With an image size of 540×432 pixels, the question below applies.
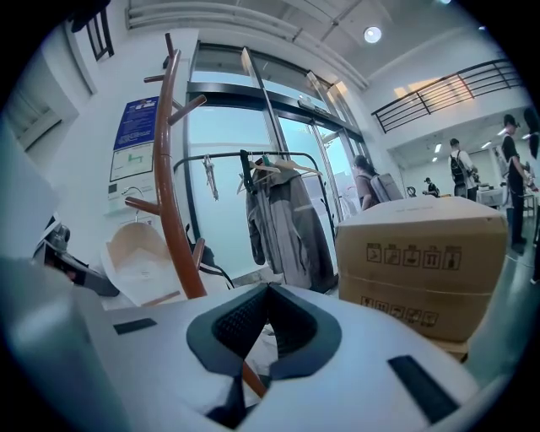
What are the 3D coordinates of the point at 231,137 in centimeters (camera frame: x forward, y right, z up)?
(115.3, -39.7, 83.0)

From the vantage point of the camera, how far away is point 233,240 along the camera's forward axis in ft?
3.368

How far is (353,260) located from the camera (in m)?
0.263

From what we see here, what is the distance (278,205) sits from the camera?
75.2cm

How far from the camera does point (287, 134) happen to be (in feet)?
4.761

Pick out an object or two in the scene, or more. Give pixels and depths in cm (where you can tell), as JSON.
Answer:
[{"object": "coat rack pole", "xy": [170, 168], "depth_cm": 16.7}, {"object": "glass wall", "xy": [229, 168]}]

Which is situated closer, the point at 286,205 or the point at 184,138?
the point at 286,205

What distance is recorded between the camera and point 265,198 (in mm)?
800

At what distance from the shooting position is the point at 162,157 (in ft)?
0.528

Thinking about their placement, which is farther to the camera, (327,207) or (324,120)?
(324,120)

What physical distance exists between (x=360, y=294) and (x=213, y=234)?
38.45 inches

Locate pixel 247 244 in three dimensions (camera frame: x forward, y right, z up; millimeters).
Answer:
(1084, -196, -224)

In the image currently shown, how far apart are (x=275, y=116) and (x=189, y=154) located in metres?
1.124

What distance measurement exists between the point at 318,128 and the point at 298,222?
1911 mm

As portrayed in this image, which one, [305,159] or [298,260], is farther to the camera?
[305,159]

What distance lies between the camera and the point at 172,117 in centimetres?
16.9

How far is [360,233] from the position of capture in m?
0.243

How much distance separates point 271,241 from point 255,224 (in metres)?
0.163
